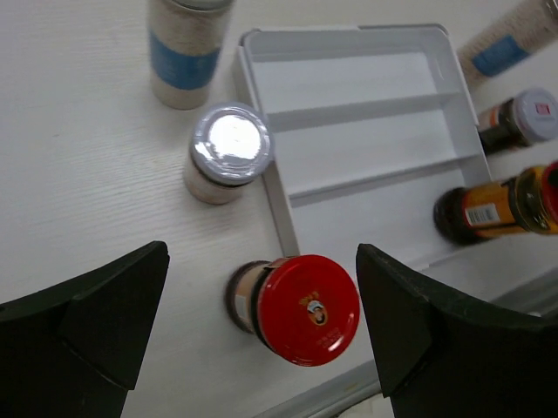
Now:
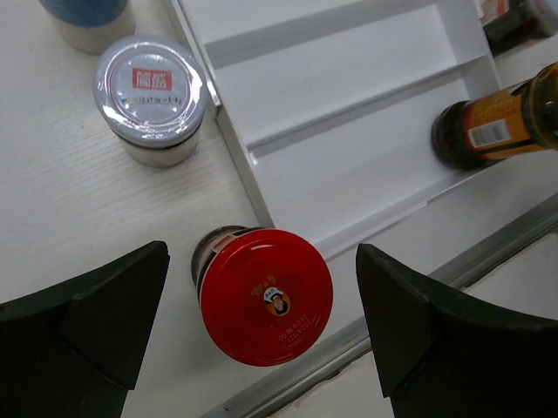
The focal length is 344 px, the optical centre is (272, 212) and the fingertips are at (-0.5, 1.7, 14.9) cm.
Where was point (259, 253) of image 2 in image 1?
[308, 272]
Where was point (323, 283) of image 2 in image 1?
[352, 304]
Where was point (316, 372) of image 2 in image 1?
[319, 412]
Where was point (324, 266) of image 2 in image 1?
[355, 290]
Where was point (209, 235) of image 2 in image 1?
[245, 266]
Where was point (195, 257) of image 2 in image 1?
[232, 283]
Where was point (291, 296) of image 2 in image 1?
[328, 310]
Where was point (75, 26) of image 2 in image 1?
[171, 86]
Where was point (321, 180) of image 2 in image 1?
[342, 234]
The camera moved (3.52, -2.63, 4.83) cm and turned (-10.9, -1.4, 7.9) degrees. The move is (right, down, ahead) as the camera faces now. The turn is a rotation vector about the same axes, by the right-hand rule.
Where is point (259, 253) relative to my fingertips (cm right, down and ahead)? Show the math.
Same point in image 1: (308, 272)
Lens distortion: small
With the camera's turn undone = (308, 272) rotated by (10.9, 1.4, -7.9) degrees = (319, 200)
Shift in x = 319 − 259 = 60 px
Pixels from centre = 319 − 272 = 47 px
Depth = (focal length × move right − pixels from centre × move ahead) ÷ shift = (344 × 3.52 − 47 × 4.83) ÷ 60 = (1210.88 − 227.01) ÷ 60 = 983.87 ÷ 60 = 16.4 cm
Right of the camera = (x − centre x) × depth ÷ focal length = (259 − 272) × 16.4 ÷ 344 = -0.6 cm
Down from the camera = (y − centre y) × depth ÷ focal length = (253 − 212) × 16.4 ÷ 344 = 2.0 cm
Offset = (right, down, depth) − fingertips = (-0.6, 2.0, 16.4) − (-0.5, 1.7, 14.9) = (-0.1, 0.3, 1.5) cm
Would closing now pinch that exact spot? maybe
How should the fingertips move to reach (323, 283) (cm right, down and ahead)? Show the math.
Same point in image 1: (352, 304)
Lens distortion: small
With the camera's turn undone = (352, 304) rotated by (10.9, 1.4, -7.9) degrees = (366, 225)
Shift in y = 225 − 283 = -58 px
Pixels from centre = 225 − 212 = 13 px
Depth = (focal length × move down − pixels from centre × move ahead) ÷ shift = (344 × (-2.63) − 13 × 4.83) ÷ (-58) = (-904.72 − 62.79) ÷ (-58) = -967.51 ÷ (-58) = 16.7 cm
Right of the camera = (x − centre x) × depth ÷ focal length = (323 − 272) × 16.7 ÷ 344 = 2.5 cm
Down from the camera = (y − centre y) × depth ÷ focal length = (283 − 212) × 16.7 ÷ 344 = 3.4 cm
Offset = (right, down, depth) − fingertips = (2.5, 3.4, 16.7) − (-0.5, 1.7, 14.9) = (3.0, 1.7, 1.8) cm
Would closing now pinch that exact spot? no
